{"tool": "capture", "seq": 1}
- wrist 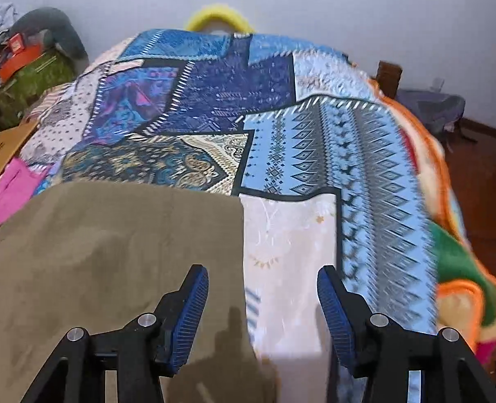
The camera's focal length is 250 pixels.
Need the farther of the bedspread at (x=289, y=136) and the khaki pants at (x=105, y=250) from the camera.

bedspread

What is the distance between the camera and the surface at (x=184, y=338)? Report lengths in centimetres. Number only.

7.7

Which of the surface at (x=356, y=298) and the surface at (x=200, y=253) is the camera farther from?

surface at (x=200, y=253)

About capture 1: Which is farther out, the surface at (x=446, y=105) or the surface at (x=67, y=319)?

surface at (x=446, y=105)

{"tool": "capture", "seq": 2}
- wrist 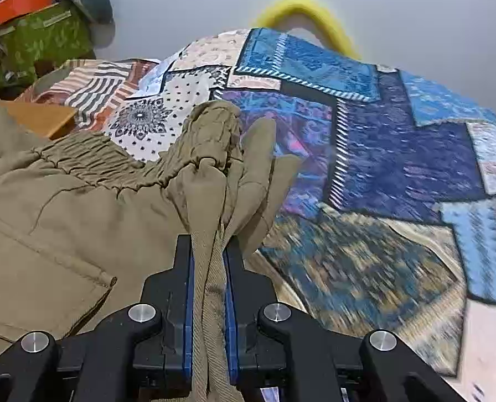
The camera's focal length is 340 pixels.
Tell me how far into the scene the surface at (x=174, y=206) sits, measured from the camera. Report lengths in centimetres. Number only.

17.4

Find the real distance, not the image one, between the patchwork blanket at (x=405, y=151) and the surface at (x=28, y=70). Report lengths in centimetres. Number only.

138.5

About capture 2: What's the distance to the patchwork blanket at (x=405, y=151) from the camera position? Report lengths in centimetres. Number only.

43.6

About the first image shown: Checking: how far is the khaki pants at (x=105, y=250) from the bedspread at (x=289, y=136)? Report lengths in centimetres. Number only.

21.8

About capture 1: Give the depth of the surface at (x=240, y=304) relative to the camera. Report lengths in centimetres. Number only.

17.9

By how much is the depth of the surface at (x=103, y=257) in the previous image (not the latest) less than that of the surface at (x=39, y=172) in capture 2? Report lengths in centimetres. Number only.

3.2

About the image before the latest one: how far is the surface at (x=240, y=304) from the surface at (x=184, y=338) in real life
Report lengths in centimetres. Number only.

10.7

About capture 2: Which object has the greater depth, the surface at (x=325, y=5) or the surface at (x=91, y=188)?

surface at (x=325, y=5)

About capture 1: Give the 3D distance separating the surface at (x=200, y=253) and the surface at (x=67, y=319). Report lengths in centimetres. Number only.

11.8

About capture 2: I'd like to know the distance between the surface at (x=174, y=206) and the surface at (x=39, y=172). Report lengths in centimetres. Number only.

10.6

